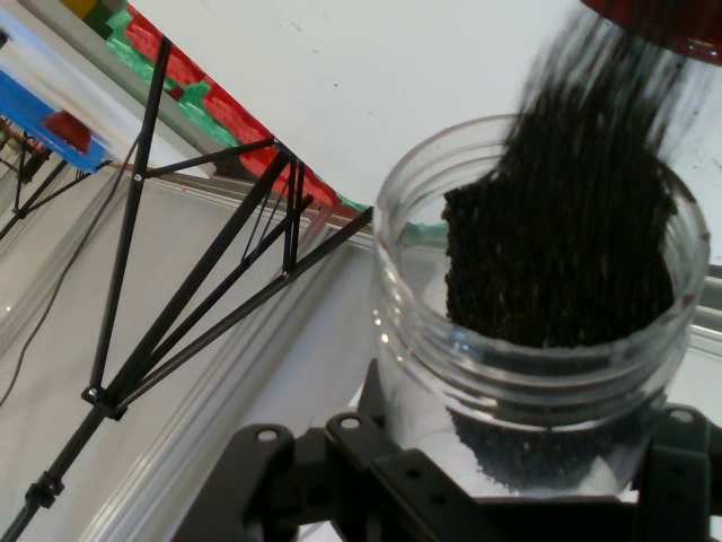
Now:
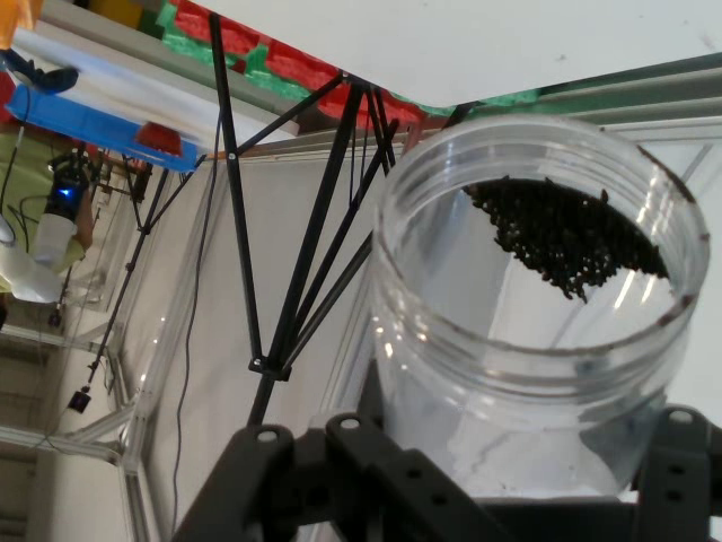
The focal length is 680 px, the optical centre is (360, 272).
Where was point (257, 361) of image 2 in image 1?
[93, 391]
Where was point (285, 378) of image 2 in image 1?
[117, 418]
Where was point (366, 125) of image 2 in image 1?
[281, 191]
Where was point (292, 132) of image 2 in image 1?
[208, 172]
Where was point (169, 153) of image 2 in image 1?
[74, 147]
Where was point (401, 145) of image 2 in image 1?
[308, 220]
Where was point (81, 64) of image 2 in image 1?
[13, 32]
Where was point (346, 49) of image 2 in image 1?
[285, 120]
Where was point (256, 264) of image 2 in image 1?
[127, 286]
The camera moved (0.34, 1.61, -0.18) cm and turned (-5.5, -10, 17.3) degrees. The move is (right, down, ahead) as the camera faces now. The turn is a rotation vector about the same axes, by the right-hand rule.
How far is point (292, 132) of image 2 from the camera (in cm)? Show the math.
Match in image 1: (208, 172)
Lens distortion: small
With the camera's turn undone = (208, 172) rotated by (5.5, 10, -17.3) degrees = (294, 141)
Parallax in y = 141 - 132 = 9 px, too small to triangulate
Depth by eye: about 136.0 cm
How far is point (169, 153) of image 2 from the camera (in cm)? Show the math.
Match in image 1: (74, 147)
Lens distortion: small
With the camera's turn undone = (74, 147) rotated by (5.5, 10, -17.3) degrees = (168, 159)
Parallax in y = 159 - 153 = 6 px, too small to triangulate
Depth by eye: about 194.6 cm
